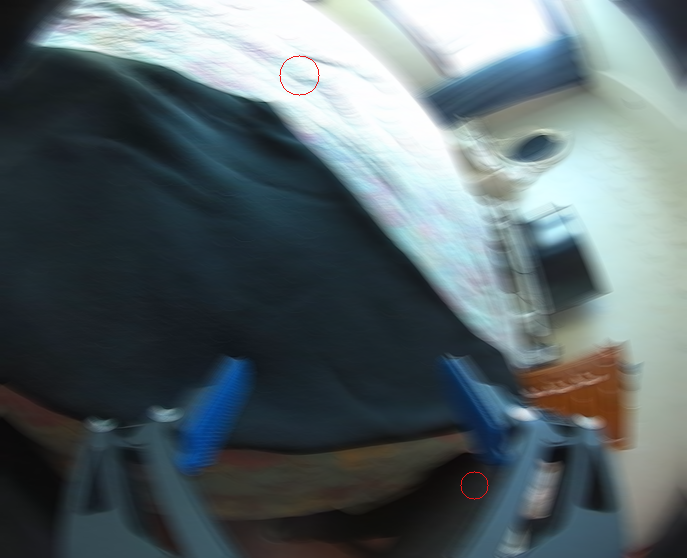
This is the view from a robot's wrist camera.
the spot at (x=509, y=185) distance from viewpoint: 81.3 in
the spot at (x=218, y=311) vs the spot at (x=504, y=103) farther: The spot at (x=504, y=103)
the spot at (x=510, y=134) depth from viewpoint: 88.6 in
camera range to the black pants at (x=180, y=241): 4.8 in
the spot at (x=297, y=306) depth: 6.7 in
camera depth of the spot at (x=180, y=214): 4.9 in
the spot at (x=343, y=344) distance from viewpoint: 7.4 in
